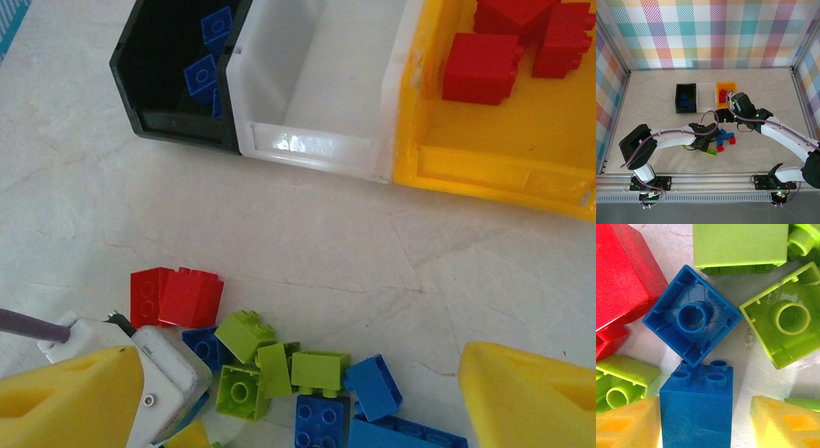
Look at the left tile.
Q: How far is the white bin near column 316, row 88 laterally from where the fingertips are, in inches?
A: Right by 0.7 inches
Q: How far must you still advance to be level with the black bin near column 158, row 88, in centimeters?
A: 29.0 centimeters
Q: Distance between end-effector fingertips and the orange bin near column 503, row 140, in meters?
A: 0.229 meters
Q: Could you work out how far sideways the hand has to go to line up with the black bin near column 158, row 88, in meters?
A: Left by 0.128 meters
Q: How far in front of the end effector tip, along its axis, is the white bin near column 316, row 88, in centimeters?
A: 26.3 centimeters
